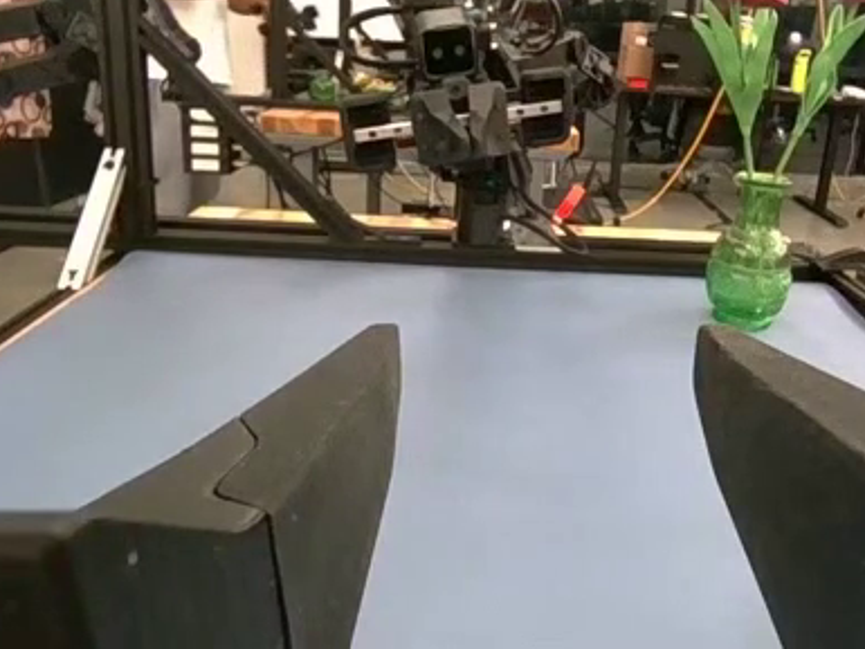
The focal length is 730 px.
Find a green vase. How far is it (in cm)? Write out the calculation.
Pixel: (749, 268)
Opposite edges: (713, 251), (787, 251)
Apparent span = 787 − 713 = 74 px
True span ≈ 6.1 cm
Depth = focal length × true span / apparent span = 730 × 6.1 / 74 = 60.2 cm
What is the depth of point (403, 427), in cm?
46.0
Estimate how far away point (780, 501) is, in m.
0.08
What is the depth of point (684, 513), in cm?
39.8
